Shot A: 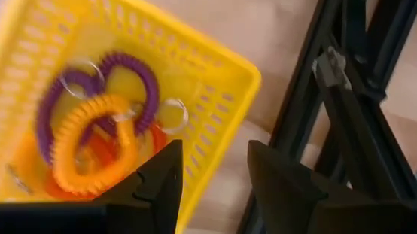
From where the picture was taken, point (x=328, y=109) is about 158 mm away.
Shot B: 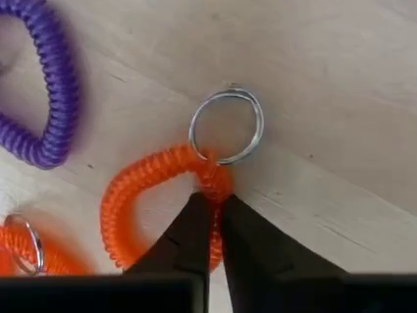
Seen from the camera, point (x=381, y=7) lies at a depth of 78 mm.
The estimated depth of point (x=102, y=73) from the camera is 84 mm.
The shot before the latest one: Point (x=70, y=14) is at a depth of 136 mm.
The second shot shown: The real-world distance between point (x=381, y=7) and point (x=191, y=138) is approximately 57 mm.
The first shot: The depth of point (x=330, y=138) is 220 mm.
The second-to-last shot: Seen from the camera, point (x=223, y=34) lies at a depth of 176 mm.
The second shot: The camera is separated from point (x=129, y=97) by 86 mm.
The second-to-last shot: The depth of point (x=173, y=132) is 175 mm.
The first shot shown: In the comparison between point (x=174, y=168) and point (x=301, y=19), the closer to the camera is point (x=174, y=168).
